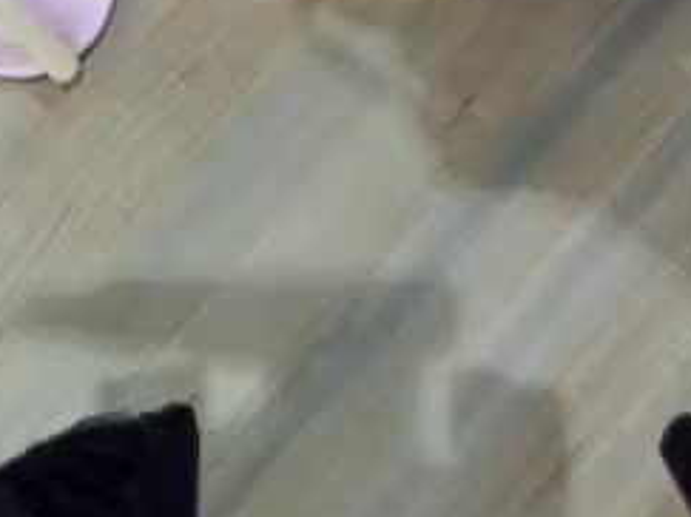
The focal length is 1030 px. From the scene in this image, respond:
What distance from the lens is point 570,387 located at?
17.57 inches

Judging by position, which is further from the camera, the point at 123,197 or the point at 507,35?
the point at 507,35

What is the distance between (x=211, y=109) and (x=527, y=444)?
0.630ft

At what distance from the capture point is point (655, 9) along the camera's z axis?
1.547ft

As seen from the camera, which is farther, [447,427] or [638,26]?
[638,26]

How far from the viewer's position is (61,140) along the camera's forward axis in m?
0.426

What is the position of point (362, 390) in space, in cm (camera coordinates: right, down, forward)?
(0.7, 5.5, 43.3)

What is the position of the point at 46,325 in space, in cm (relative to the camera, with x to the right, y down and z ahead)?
(-12.3, 2.7, 41.5)

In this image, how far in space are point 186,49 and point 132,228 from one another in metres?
0.078

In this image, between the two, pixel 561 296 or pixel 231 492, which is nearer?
pixel 231 492

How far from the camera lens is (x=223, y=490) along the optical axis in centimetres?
41.8

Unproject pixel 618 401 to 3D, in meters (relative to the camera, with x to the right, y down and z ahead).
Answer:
(0.112, 0.061, 0.449)

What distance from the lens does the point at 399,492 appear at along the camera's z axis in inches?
16.92

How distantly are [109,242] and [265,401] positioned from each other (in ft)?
0.304

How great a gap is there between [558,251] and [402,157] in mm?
76

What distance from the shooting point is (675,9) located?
473mm

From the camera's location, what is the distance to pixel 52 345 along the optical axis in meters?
0.415

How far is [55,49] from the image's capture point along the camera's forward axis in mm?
414

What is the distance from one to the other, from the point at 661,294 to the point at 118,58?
24.8 cm

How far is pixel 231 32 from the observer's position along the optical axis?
443 millimetres

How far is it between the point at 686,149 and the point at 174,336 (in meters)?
0.229
